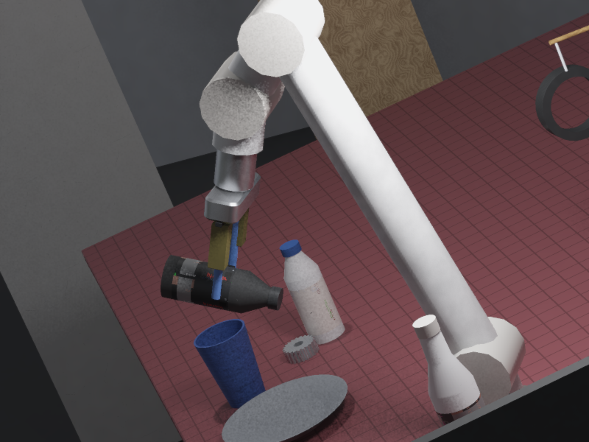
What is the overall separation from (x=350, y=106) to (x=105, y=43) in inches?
173.89

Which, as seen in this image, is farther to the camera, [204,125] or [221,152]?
[204,125]

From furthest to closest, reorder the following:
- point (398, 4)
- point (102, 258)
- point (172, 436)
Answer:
point (172, 436) → point (398, 4) → point (102, 258)

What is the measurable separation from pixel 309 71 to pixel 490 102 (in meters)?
1.398

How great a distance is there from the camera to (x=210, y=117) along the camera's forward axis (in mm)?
3428

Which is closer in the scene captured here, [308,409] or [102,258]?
[308,409]

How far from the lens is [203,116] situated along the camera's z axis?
343.0cm

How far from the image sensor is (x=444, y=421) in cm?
339.1

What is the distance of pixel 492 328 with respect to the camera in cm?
348.1

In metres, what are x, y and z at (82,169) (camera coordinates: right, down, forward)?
(-0.451, -0.109, 5.819)

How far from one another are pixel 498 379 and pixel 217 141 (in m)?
0.466

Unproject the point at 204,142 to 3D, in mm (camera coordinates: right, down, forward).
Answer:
(-257, -224, 7792)

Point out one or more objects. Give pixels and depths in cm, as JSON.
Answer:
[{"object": "cup", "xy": [231, 361], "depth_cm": 390.6}, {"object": "plate", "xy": [286, 410], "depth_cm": 386.2}]

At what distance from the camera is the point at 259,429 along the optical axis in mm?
3839

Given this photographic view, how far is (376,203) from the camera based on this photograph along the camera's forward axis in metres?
3.405

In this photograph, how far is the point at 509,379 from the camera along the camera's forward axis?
3450 millimetres

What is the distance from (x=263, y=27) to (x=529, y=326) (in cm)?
71.8

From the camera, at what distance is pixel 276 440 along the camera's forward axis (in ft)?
12.410
